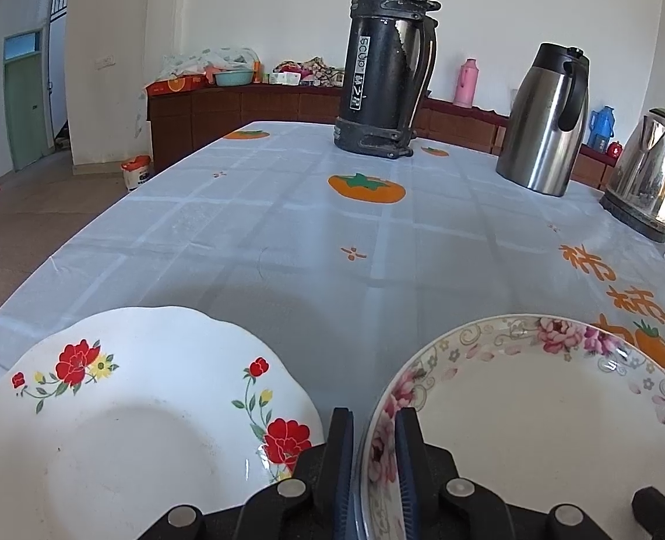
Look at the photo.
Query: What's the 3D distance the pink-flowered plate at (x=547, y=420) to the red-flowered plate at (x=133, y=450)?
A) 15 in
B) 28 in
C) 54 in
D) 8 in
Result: D
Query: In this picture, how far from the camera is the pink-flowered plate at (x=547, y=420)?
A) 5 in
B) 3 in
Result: A
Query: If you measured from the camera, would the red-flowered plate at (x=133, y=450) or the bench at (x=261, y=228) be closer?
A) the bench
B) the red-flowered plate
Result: B
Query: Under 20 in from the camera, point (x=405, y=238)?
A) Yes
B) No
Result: A
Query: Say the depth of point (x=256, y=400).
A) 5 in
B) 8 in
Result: A
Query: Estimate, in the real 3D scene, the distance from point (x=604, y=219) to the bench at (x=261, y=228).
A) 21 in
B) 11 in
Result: A
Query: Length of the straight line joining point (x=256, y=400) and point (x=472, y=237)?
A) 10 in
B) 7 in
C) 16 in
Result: A
